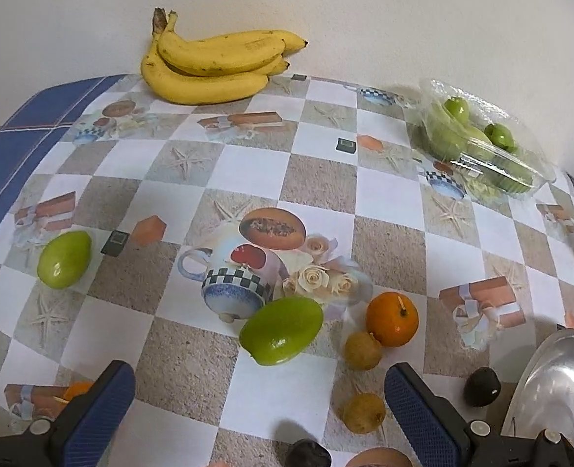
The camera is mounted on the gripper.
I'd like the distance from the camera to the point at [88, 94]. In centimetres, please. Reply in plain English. The point at [88, 94] has a depth from the camera of 38.6 cm.
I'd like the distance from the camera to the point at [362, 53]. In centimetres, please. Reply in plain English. The point at [362, 53] has a depth from the camera of 36.9 cm.
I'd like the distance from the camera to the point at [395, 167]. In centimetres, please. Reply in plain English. The point at [395, 167] has a depth from the camera of 29.8 cm.
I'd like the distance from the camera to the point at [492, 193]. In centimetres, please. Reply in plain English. The point at [492, 193] has a depth from the camera of 29.9 cm.
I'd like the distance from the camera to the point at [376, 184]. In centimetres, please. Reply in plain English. The point at [376, 184] has a depth from the camera of 27.9 cm.
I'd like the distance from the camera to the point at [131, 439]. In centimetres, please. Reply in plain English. The point at [131, 439] has a depth from the camera of 14.3 cm.
